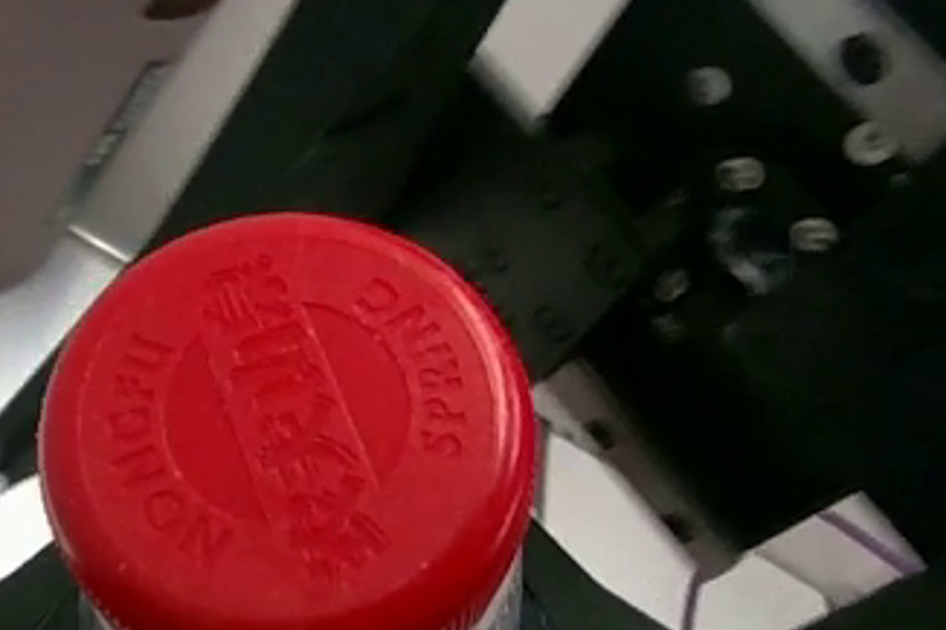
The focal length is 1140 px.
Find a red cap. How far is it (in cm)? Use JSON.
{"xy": [285, 431], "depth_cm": 7.5}
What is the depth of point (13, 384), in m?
0.60
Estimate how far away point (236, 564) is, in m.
0.07
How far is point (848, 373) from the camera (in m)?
0.14
